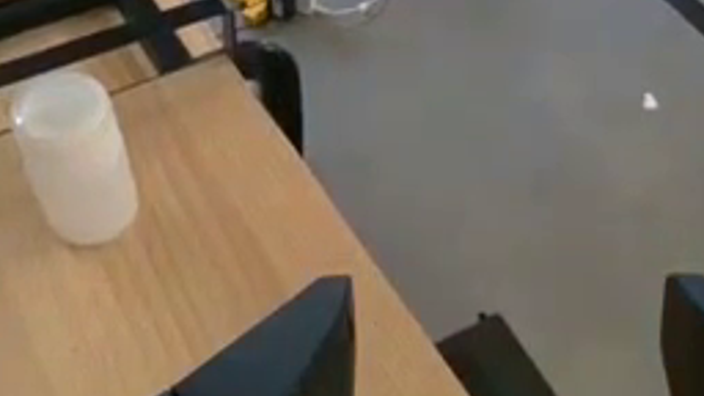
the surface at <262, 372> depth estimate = 7.9cm
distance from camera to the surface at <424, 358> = 31.9cm
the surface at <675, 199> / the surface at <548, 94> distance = 33.1cm
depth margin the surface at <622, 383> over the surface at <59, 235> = 107.5cm
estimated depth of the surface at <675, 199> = 162.7cm
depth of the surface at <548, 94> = 177.3cm
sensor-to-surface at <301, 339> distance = 8.7cm
